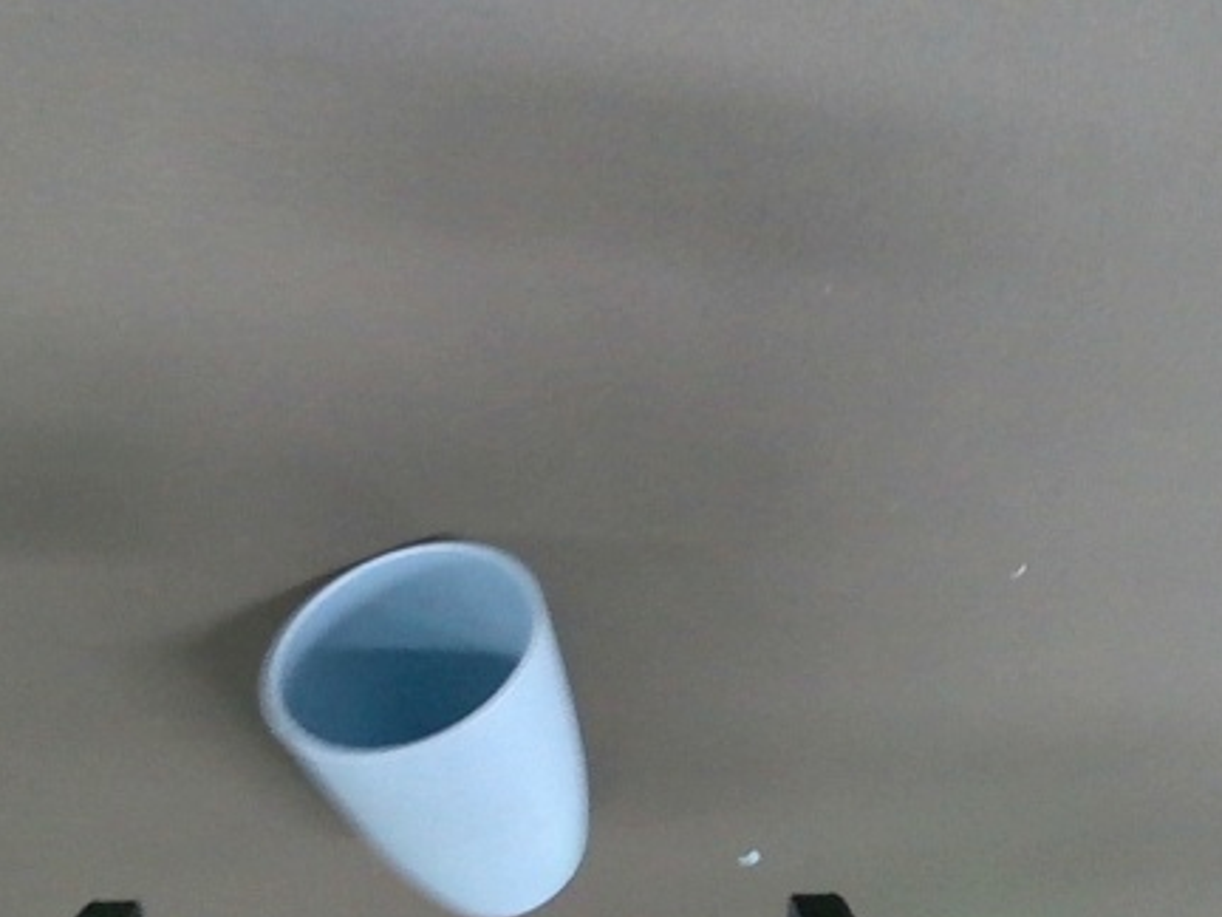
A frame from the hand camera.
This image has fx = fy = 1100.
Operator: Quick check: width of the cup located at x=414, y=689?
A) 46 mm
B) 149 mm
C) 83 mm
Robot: C
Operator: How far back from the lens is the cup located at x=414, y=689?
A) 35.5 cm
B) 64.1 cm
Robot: A
